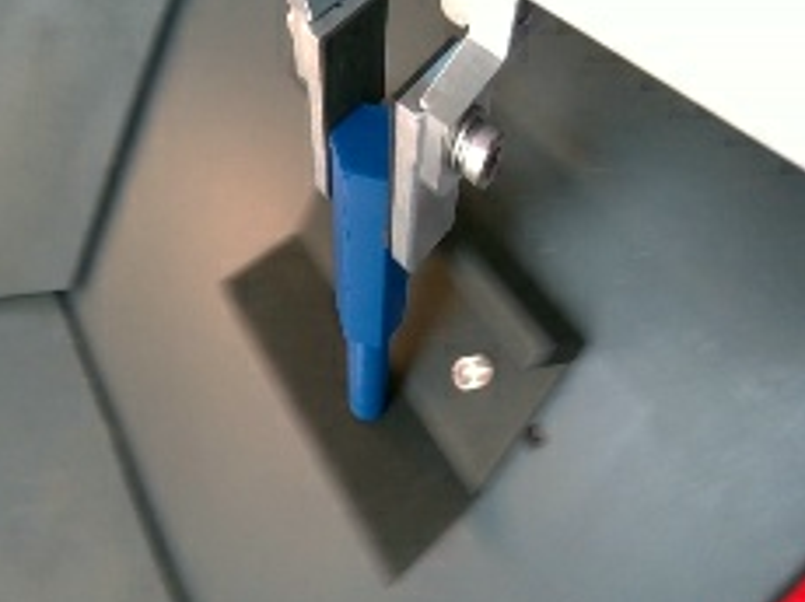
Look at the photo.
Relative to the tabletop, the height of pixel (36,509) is 0.044 m.
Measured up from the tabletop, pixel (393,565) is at 0.036 m.
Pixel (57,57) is 0.040 m above the tabletop.
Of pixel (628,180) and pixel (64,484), pixel (64,484) is higher.
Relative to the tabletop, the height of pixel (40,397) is 0.029 m.
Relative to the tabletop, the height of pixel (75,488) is 0.027 m.
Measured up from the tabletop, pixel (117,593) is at 0.026 m.
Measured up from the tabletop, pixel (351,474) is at 0.033 m.
